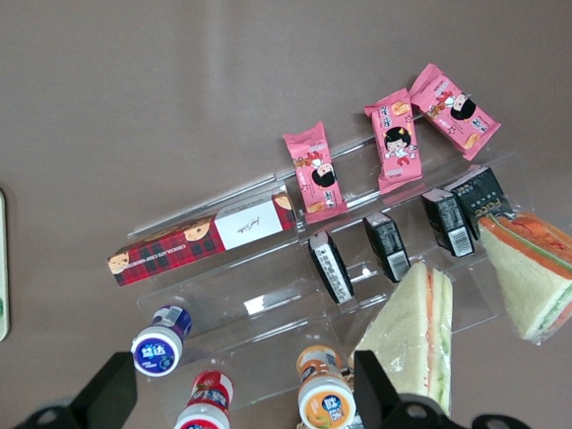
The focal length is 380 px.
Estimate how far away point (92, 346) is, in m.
0.609
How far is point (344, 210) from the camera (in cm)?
50.5
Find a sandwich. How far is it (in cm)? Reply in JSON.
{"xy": [536, 259], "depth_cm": 34.4}
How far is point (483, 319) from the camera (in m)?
0.561
